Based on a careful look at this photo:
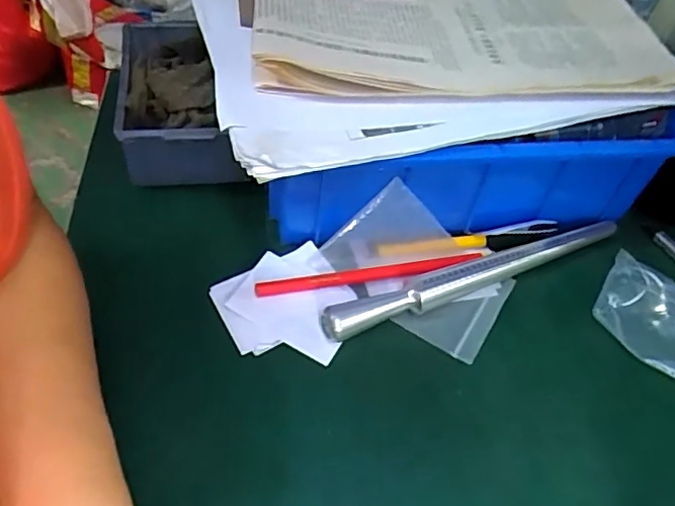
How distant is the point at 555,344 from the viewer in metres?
0.362

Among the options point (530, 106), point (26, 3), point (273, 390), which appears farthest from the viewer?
point (26, 3)

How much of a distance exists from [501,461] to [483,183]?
0.564 feet

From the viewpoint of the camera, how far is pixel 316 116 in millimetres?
341

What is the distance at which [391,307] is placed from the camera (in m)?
0.352

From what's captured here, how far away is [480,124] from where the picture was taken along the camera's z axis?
13.63 inches

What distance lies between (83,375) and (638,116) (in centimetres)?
35.7

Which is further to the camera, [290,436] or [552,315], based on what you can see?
[552,315]

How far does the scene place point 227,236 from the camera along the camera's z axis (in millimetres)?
397

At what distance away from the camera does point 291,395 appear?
32.2 cm

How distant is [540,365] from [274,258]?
18.3 cm

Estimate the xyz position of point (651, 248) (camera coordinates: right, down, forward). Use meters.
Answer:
(0.231, -0.003, 0.415)

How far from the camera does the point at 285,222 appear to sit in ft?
1.306

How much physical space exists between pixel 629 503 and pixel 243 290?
0.249 metres

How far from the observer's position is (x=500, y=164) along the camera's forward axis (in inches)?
13.99

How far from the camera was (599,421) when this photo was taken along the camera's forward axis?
0.331m

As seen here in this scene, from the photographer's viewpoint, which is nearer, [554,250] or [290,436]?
[290,436]

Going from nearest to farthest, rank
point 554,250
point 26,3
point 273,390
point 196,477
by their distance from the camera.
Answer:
1. point 196,477
2. point 273,390
3. point 554,250
4. point 26,3

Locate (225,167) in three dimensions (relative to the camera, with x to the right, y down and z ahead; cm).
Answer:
(-8.1, -6.1, 40.4)

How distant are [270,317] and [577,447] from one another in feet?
0.635

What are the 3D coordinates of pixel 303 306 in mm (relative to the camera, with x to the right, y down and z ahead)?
(-22, 34, 359)

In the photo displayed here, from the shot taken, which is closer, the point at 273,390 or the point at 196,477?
the point at 196,477

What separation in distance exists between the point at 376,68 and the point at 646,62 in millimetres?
183
